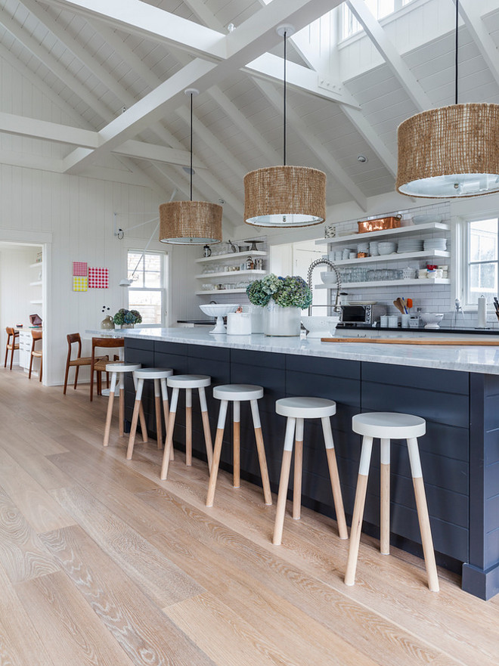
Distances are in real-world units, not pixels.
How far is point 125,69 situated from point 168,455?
4977 millimetres

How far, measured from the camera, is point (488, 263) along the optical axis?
510cm

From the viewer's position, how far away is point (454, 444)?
202 centimetres

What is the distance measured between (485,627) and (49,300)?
22.2 feet

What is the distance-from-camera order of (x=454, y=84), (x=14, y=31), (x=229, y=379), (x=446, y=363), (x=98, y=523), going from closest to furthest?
(x=446, y=363) → (x=98, y=523) → (x=229, y=379) → (x=454, y=84) → (x=14, y=31)

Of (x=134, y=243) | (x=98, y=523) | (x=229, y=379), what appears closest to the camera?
(x=98, y=523)

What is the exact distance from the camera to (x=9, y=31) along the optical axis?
6.36 metres

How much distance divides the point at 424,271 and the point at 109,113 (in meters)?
4.75

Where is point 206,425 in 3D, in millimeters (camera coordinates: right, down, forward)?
(-285, 606, 3301)

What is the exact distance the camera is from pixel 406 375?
2.23 metres

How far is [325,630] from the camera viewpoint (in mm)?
1692

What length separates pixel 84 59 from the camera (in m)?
5.97

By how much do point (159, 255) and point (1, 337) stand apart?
4.31 meters

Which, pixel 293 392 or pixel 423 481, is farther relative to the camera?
pixel 293 392

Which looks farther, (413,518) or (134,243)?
(134,243)

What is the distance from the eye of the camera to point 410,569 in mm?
2109

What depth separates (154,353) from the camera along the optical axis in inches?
168

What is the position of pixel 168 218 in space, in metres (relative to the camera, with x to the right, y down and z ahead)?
(-0.69, -0.98, 4.34)

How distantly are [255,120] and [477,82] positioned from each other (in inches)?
98.5

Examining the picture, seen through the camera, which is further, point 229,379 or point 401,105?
point 401,105

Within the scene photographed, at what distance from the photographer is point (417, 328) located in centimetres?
508

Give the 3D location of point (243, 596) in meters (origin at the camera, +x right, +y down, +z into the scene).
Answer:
(-0.02, 1.00, 1.90)

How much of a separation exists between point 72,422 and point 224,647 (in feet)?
12.2
